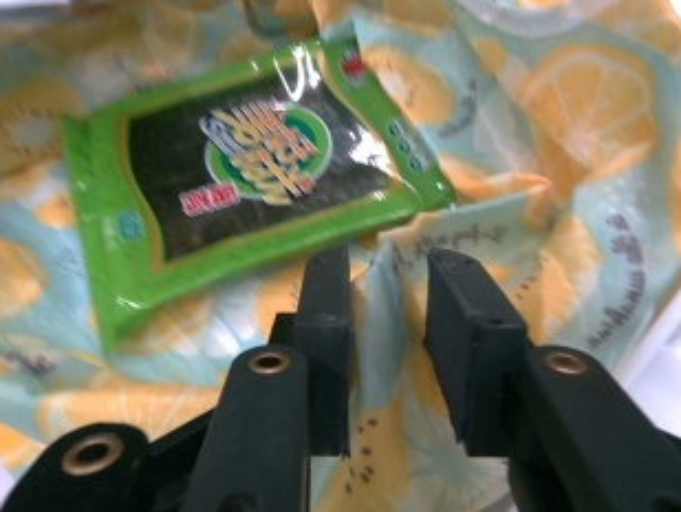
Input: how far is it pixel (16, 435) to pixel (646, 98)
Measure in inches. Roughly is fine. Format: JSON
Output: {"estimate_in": 8}
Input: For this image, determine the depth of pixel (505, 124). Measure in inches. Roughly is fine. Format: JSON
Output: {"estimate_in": 7}
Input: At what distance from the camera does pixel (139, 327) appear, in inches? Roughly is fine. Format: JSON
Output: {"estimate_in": 7}
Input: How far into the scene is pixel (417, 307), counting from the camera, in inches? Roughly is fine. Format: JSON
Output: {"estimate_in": 4}
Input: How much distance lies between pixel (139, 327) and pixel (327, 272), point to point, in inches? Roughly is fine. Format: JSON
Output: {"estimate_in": 4}
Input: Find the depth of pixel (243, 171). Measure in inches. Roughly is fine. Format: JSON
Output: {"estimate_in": 8}
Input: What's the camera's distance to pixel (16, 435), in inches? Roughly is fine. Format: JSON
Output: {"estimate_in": 5}
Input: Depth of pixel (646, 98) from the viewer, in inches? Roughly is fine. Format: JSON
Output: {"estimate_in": 4}
